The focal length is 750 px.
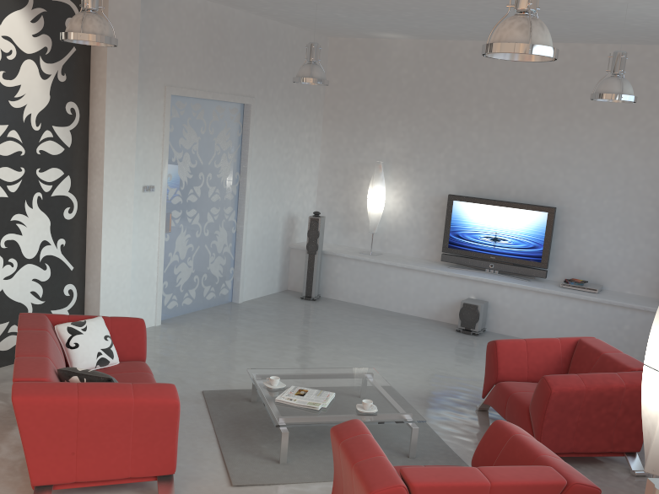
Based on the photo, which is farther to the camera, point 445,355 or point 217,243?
point 217,243

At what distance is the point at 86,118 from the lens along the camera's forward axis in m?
6.90

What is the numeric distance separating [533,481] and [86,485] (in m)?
2.55

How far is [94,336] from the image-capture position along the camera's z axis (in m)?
5.52

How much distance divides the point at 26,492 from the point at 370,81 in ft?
23.9

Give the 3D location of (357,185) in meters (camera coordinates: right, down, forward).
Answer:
(0.39, -0.85, 10.47)

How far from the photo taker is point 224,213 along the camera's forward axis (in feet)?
29.8

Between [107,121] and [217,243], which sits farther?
[217,243]

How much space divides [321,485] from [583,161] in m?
5.78

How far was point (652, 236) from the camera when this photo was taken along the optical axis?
8.66 metres

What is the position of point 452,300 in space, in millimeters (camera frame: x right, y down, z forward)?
(1535, 669, 9295)

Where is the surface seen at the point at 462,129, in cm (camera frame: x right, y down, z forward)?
(171, -151, 965)

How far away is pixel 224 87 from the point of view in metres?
8.58

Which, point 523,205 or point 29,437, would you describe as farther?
point 523,205

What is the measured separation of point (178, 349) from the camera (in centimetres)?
738

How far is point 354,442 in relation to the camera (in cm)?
387

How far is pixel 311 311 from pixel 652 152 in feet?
14.5

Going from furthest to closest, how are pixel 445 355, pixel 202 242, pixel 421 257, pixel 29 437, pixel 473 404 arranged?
pixel 421 257, pixel 202 242, pixel 445 355, pixel 473 404, pixel 29 437

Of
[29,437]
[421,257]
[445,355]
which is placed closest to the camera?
[29,437]

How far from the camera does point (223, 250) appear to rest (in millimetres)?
9174

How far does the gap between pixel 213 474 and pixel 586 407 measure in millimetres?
2627

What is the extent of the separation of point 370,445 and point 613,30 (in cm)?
577

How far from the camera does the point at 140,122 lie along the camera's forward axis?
751cm
